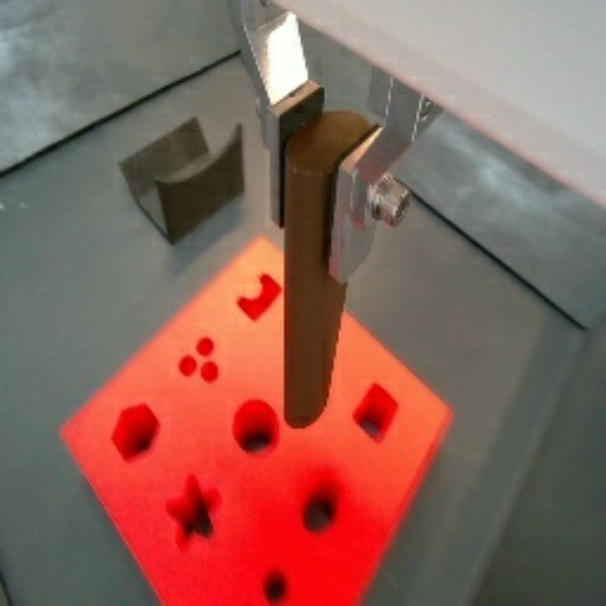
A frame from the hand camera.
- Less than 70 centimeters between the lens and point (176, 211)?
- Yes.
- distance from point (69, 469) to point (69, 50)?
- My estimate is 44.4 centimeters.
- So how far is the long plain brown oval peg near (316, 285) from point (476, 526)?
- They're about 27.0 centimeters apart.
